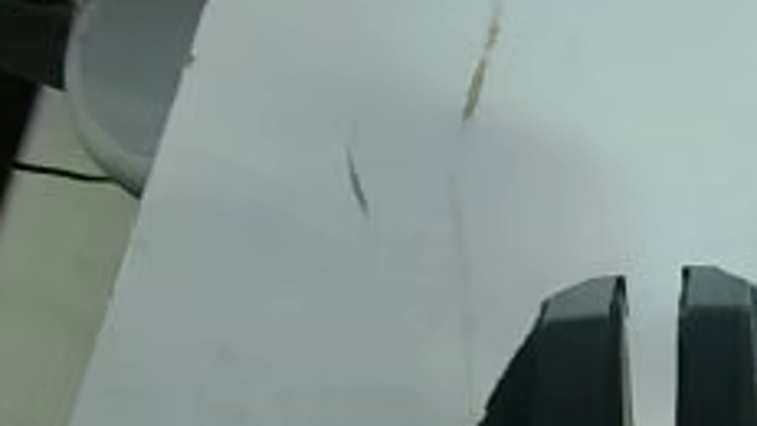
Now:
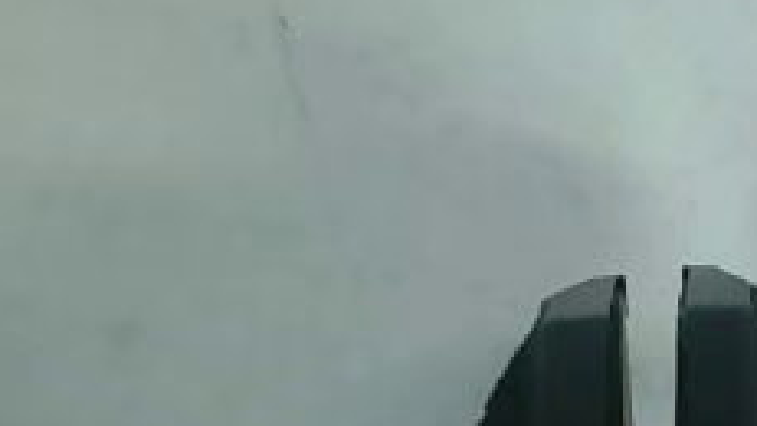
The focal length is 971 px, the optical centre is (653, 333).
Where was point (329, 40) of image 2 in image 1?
[502, 342]
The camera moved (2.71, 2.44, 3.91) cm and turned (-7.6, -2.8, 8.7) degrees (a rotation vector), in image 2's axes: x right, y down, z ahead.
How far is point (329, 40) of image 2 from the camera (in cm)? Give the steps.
Same point in image 1: (502, 342)
Lens distortion: small
Without the rotation = (502, 342) rotated by (7.6, 2.8, -8.7) degrees = (543, 233)
Parallax in x = 543 - 329 = 214 px
Pixels from centre = 543 - 653 = -110 px
Depth = (focal length * move right - pixels from centre * move ahead) / parallax = (971 * 2.71 - (-110) * 3.91) / 214 = (2631.41 - (-430.1)) / 214 = 3061.51 / 214 = 14.3 cm
